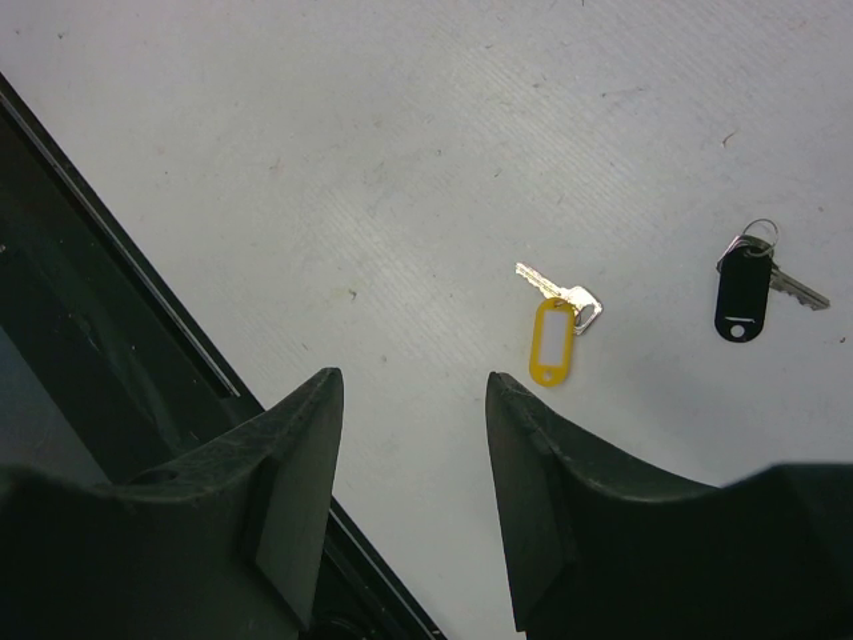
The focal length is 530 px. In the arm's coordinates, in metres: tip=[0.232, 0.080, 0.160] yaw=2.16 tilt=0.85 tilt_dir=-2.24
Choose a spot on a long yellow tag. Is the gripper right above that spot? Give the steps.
Long yellow tag: at (555, 314)
Going straight down, the gripper lands at: (511, 331)
Offset right in the image ≈ 0.026 m
Offset up in the image ≈ 0.012 m
Image right, in the arm's axes = (cos(yaw), sin(yaw)) = (cos(2.16), sin(2.16)) = (-0.556, 0.831)
Image up, in the arm's axes = (-sin(yaw), cos(yaw)) = (-0.831, -0.556)
Move = offset right · image right + offset up · image up = 0.026 · (-0.556, 0.831) + 0.012 · (-0.831, -0.556) = (-0.024, 0.015) m
New position = tip + move = (0.232, 0.080) + (-0.024, 0.015) = (0.208, 0.095) m
Distance to move = √((-0.024)² + 0.015²) = 0.028 m
Lined up (within 0.02 m)? 0.028 ≥ 0.02, so no
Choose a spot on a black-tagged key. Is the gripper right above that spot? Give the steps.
Black-tagged key: at (744, 272)
Going straight down, the gripper lands at: (511, 331)
Offset right in the image ≈ 0.117 m
Offset up in the image ≈ 0.034 m
Image right, in the arm's axes = (cos(yaw), sin(yaw)) = (cos(2.16), sin(2.16)) = (-0.556, 0.831)
Image up, in the arm's axes = (-sin(yaw), cos(yaw)) = (-0.831, -0.556)
Move = offset right · image right + offset up · image up = 0.117 · (-0.556, 0.831) + 0.034 · (-0.831, -0.556) = (-0.093, 0.078) m
New position = tip + move = (0.232, 0.080) + (-0.093, 0.078) = (0.139, 0.158) m
Distance to move = √((-0.093)² + 0.078²) = 0.121 m
Lined up (within 0.02 m)? 0.121 ≥ 0.02, so no
